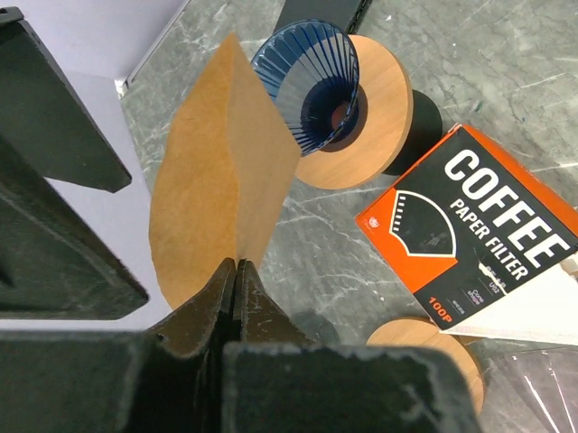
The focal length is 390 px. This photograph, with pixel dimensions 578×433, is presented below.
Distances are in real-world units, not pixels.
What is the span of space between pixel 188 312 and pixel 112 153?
0.393ft

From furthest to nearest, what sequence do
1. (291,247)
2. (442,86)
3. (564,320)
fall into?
(291,247) > (442,86) > (564,320)

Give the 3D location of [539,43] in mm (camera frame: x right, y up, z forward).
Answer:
(217, 150, 356)

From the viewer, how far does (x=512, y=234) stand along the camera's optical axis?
32.8 centimetres

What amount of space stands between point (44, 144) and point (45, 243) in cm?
9.8

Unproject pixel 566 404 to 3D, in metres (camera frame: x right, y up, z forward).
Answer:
(0.242, -0.165, 0.358)

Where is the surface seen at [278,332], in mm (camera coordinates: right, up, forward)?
(-2, -24, 79)

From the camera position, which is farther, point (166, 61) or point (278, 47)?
point (166, 61)

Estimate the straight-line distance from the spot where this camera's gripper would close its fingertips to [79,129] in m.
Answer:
0.097

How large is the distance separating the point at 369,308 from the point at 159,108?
1.626 feet

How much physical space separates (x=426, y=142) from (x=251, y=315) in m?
0.347

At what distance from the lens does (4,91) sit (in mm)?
149

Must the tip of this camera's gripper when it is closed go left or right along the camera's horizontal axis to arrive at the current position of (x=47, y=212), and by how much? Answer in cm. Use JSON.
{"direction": "left", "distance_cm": 3.5}

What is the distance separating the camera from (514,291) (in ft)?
1.071

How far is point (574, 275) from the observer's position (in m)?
0.340

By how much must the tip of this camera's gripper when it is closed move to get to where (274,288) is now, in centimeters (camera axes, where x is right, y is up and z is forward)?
(-0.3, -8.2, 39.9)

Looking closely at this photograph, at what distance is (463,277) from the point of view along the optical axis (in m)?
0.347

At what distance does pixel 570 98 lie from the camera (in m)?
0.346

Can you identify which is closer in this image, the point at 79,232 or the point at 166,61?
the point at 79,232

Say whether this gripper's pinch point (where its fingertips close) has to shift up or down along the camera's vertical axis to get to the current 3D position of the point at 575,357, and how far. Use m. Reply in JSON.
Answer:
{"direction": "down", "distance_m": 0.103}

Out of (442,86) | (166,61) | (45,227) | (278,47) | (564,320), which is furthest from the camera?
(166,61)

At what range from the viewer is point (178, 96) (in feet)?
2.132

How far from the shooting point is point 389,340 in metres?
0.423

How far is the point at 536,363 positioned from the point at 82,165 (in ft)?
1.330

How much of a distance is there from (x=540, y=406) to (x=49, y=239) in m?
0.433

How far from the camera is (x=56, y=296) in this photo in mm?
98

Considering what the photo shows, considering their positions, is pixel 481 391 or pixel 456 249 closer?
pixel 456 249
